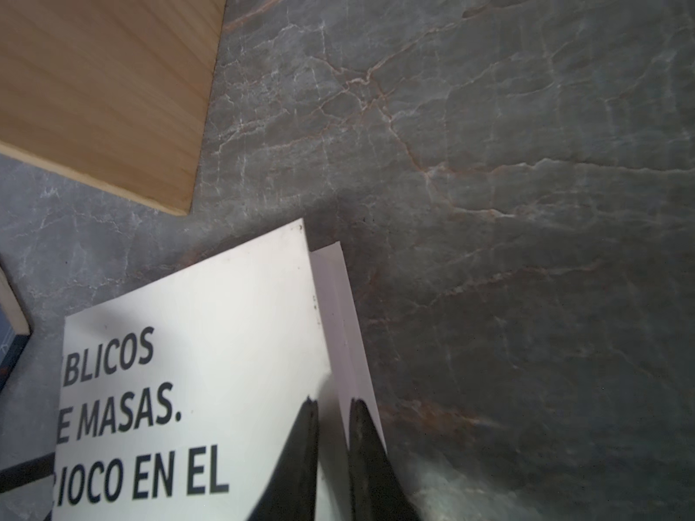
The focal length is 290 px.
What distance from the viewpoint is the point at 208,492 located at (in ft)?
0.355

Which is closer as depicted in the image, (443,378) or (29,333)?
(443,378)

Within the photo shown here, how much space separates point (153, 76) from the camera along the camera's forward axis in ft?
0.544

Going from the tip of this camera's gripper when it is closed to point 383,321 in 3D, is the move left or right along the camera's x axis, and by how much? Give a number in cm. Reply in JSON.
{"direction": "right", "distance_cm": 2.3}

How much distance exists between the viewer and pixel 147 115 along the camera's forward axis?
16.4 centimetres

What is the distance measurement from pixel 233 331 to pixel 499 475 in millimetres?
114

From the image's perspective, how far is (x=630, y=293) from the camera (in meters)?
0.111

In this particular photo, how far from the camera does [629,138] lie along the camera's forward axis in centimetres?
11.9

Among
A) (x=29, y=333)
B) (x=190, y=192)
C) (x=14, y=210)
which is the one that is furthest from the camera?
(x=14, y=210)

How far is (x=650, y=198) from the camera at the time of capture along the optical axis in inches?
4.48

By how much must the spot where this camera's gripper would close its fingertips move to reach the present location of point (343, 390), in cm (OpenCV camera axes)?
(0.5, -0.5, 0.8)

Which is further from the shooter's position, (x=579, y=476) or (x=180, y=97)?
(x=180, y=97)

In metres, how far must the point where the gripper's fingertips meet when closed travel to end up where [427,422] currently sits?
0.052

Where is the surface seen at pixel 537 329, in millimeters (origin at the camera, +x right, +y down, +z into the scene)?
(74, 25, 119)

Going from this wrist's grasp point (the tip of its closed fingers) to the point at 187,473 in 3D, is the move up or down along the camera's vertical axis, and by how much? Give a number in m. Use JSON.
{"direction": "down", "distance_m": 0.030}

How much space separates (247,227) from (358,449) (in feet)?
0.440

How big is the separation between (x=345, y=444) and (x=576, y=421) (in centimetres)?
8.4

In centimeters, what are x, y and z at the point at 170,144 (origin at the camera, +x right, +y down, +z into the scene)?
(-11.3, -6.9, 17.8)

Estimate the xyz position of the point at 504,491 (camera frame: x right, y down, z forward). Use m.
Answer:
(0.058, 0.080, 0.114)

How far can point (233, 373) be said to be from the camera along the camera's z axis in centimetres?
11.3

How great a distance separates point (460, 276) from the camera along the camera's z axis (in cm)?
13.1

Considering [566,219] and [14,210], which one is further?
[14,210]

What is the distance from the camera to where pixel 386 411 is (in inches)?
5.21

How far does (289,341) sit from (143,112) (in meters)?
0.156

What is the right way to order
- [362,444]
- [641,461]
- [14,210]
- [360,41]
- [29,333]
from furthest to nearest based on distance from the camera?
[14,210] → [29,333] → [360,41] → [641,461] → [362,444]

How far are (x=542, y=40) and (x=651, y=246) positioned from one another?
9.5cm
